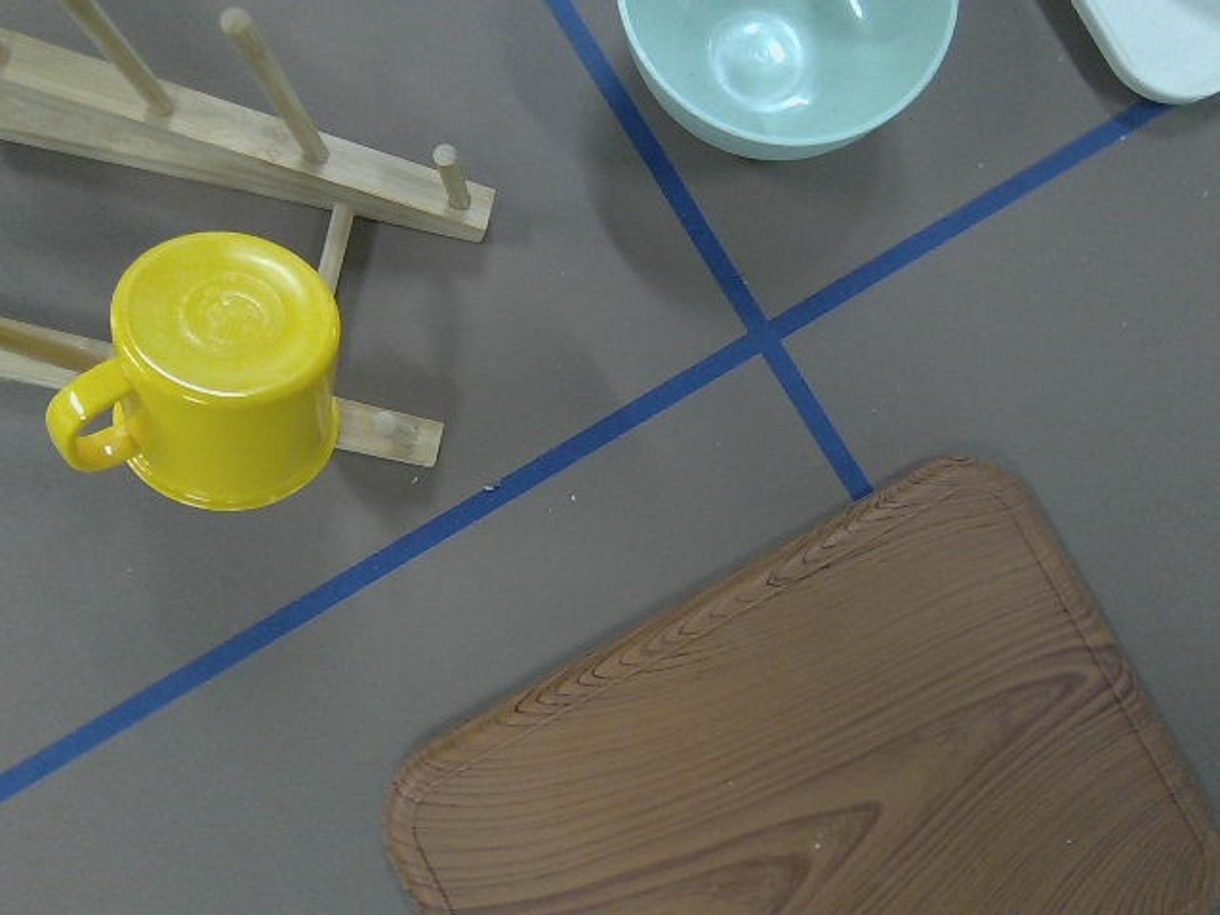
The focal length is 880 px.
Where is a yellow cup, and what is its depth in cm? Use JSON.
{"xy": [218, 380], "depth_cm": 26.0}
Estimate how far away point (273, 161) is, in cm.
34.0
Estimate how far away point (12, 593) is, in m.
0.358
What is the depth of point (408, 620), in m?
0.364
